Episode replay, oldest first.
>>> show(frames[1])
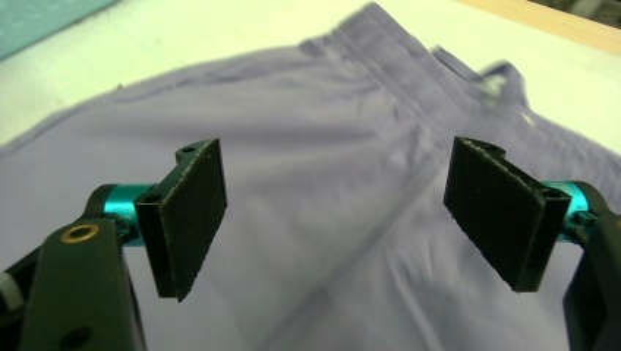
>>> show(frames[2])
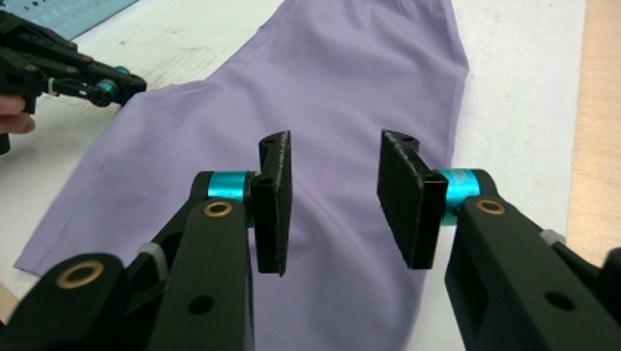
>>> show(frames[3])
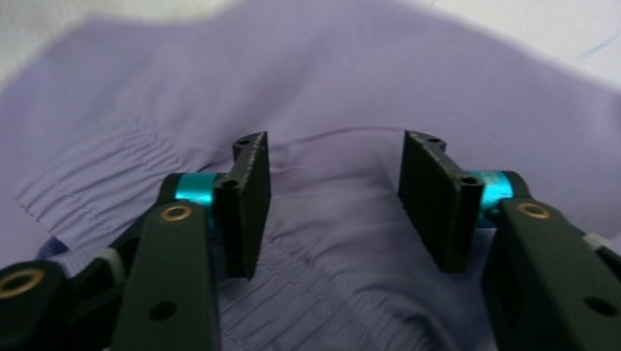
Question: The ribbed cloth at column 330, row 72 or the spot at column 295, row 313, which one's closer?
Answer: spot at column 295, row 313

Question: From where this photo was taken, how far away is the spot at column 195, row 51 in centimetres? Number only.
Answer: 15.7

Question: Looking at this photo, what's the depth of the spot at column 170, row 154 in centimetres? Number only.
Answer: 12.5

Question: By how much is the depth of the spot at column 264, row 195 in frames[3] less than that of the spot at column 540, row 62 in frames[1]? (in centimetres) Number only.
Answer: 12.7

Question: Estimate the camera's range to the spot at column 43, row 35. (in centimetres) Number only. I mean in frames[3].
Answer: 17.5

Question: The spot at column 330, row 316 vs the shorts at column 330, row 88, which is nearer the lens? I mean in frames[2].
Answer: spot at column 330, row 316

